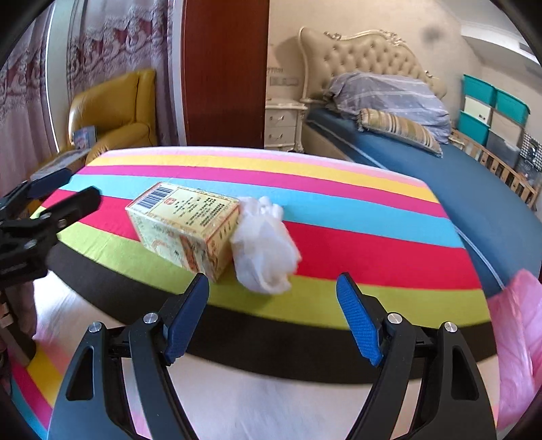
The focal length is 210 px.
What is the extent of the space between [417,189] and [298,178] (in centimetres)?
21.7

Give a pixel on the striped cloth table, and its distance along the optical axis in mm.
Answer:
(338,210), 245 mm

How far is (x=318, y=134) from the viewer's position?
1497mm

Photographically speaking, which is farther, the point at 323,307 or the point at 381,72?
the point at 381,72

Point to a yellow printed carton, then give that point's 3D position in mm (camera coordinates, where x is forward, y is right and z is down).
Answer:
(184,225), at (139, -62, 1)

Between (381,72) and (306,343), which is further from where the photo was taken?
(381,72)

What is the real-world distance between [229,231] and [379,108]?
1.617 metres

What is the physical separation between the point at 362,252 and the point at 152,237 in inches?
7.79

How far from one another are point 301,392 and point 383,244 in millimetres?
169

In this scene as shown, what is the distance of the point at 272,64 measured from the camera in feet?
4.203

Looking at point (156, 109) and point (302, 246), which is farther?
point (156, 109)

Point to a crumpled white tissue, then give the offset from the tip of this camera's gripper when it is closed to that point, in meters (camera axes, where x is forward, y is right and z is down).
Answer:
(264, 243), offset (0.009, -0.007, -0.023)

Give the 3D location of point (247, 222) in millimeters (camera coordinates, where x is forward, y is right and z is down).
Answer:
(151, -19, -1)

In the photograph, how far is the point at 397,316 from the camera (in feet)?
0.231

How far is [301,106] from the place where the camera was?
1.394m

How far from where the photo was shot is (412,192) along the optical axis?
291 mm

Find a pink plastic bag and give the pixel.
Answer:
[518,338]

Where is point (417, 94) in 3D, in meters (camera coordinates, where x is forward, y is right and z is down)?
(1.189, 1.230, -1.097)

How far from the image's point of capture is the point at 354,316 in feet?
0.284

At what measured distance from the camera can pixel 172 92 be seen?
1.195 metres

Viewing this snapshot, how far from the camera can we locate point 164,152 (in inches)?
14.89
